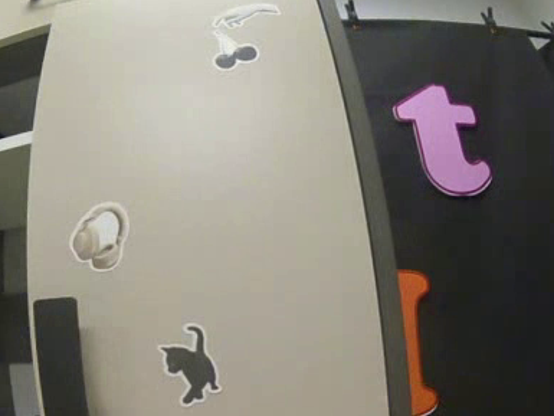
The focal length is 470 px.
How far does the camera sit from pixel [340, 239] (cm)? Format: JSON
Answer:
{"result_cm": 33.1}
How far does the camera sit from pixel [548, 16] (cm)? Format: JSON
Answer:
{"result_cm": 152.6}
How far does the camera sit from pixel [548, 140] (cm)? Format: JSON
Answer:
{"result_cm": 92.3}
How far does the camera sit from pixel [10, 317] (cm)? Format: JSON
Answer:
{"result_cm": 63.4}
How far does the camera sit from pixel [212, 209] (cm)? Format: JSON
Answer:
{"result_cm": 33.9}
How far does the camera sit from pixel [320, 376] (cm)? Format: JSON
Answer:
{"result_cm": 29.8}
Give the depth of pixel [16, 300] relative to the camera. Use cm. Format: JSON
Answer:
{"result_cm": 64.3}
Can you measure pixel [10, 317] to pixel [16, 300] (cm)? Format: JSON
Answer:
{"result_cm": 3.4}
